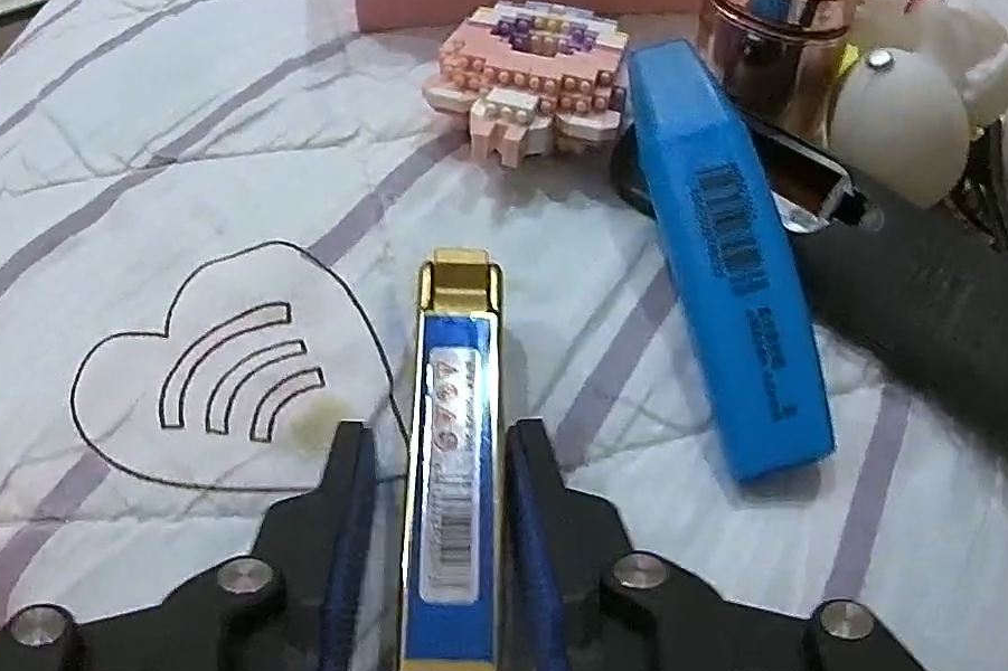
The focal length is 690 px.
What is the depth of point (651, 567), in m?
0.078
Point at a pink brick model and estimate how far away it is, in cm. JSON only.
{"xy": [533, 77], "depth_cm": 16.3}
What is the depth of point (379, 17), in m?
0.219
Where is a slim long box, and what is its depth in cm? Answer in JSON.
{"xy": [451, 573], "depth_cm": 9.6}
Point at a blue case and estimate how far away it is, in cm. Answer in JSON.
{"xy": [725, 239], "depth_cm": 12.8}
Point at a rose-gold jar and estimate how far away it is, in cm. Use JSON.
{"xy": [781, 2], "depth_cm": 15.1}
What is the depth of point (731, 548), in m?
0.106
